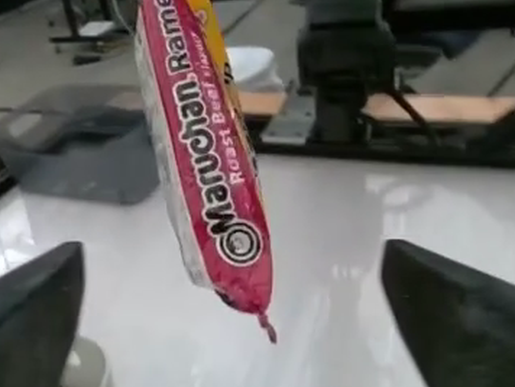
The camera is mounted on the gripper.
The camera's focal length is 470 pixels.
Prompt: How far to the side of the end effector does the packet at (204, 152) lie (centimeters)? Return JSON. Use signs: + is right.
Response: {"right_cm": -0.7}

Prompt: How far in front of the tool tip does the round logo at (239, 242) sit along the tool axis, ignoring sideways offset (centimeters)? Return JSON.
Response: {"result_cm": 1.9}

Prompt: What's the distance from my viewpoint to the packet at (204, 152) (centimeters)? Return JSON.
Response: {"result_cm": 13.8}

